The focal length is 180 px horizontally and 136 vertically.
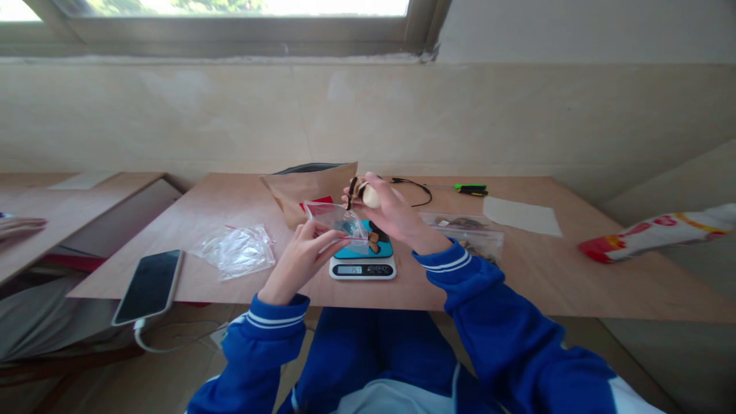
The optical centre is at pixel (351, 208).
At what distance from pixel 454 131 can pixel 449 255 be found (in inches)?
19.37

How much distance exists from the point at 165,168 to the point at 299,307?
0.839 metres

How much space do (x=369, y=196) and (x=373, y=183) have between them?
0.028m

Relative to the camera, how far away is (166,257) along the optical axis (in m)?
0.398

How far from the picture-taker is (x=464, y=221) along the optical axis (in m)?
0.423

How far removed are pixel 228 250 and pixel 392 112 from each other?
60.8 cm

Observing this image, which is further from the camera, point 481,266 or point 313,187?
point 313,187

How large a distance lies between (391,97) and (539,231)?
1.904ft

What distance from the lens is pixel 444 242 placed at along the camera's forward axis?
224 mm

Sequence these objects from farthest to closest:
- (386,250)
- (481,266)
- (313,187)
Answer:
(386,250), (313,187), (481,266)

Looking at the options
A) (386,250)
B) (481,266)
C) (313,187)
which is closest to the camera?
(481,266)

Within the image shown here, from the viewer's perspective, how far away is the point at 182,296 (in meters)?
0.345

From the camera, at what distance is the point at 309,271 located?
242 mm

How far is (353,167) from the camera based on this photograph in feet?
1.115

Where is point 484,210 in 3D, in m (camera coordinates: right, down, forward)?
(0.371, 0.008, 0.511)

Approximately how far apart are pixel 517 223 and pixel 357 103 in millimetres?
585

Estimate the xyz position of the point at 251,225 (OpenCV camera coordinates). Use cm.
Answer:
(-26.4, 6.0, 48.3)

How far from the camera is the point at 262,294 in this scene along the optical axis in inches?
9.11

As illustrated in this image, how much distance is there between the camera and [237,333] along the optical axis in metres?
0.215

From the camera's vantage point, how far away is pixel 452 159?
1.846 feet

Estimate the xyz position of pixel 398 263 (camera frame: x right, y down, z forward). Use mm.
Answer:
(102, 158, 395)

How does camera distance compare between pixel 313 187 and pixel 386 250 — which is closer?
pixel 313 187
